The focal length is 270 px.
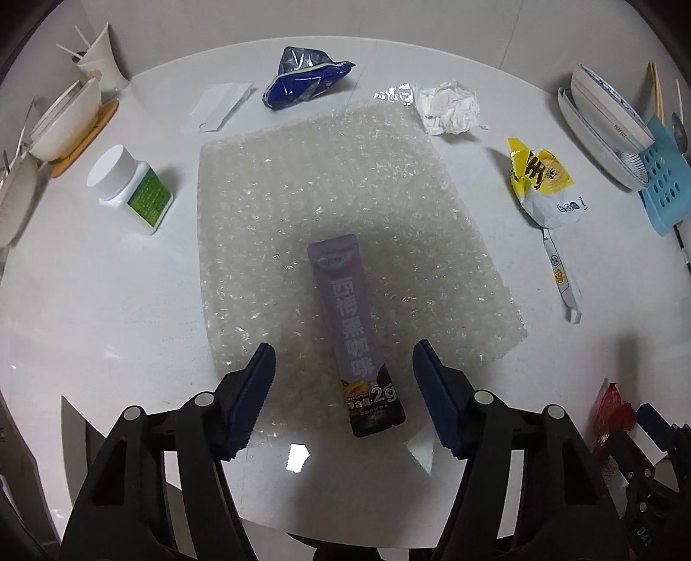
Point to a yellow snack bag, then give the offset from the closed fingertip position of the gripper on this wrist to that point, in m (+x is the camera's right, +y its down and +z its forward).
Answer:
(540, 181), offset (0.167, -0.121, 0.036)

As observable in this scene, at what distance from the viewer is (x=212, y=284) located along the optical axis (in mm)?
149

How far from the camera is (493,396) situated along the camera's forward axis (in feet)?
0.234

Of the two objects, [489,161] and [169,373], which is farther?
[489,161]

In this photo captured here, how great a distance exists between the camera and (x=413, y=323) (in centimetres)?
14.0

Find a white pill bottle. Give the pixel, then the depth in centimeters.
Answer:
[130,186], 12.4 centimeters

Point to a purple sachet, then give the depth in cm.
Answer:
(354,332), 12.6 cm

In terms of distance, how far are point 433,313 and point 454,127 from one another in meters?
0.152

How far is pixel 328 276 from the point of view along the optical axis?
13.5 cm

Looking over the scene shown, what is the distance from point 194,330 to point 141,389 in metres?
0.062

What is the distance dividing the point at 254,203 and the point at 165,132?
177 mm

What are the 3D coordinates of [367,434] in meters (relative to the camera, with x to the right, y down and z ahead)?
(0.012, 0.073, 0.114)

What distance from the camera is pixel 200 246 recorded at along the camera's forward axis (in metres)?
0.158

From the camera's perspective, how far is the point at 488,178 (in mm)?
174

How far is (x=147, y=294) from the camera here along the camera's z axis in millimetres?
148

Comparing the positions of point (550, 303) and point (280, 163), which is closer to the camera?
point (550, 303)

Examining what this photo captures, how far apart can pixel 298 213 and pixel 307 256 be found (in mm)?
31

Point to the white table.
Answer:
(108,302)

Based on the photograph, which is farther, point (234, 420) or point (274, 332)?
point (274, 332)

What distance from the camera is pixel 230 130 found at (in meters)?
0.196

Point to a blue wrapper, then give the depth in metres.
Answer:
(302, 78), 0.183 metres

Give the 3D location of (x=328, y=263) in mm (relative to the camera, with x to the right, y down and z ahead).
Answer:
(-8, -10, 137)
